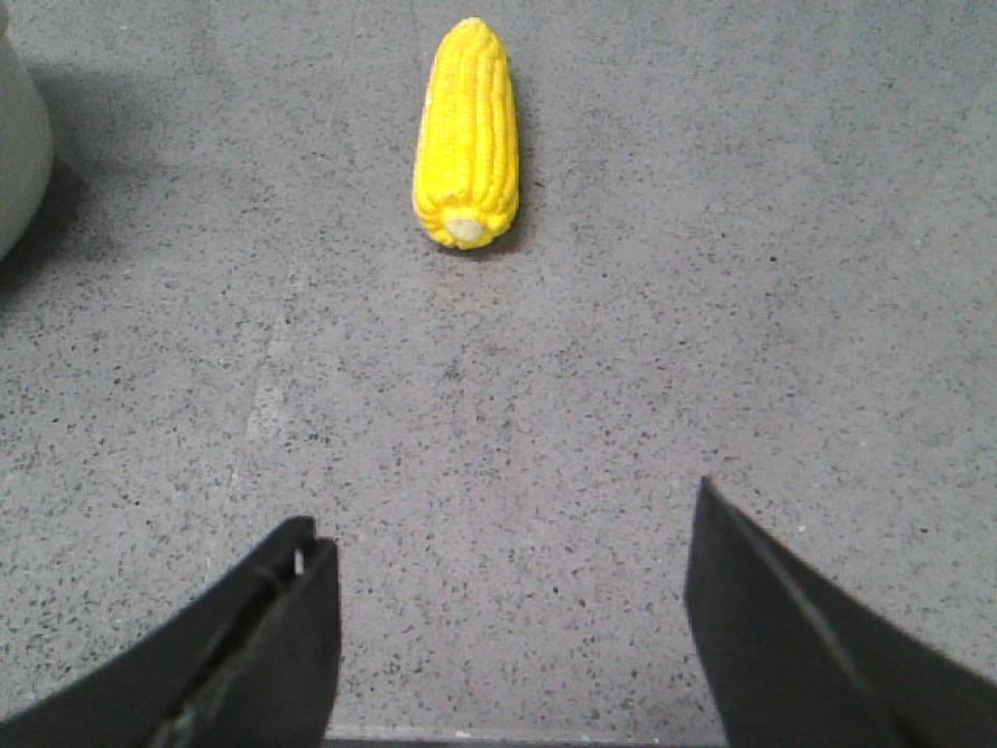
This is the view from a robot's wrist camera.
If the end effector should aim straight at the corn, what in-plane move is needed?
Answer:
1.8 centimeters left, 2.2 centimeters up
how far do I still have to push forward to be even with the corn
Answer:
25.9 centimeters
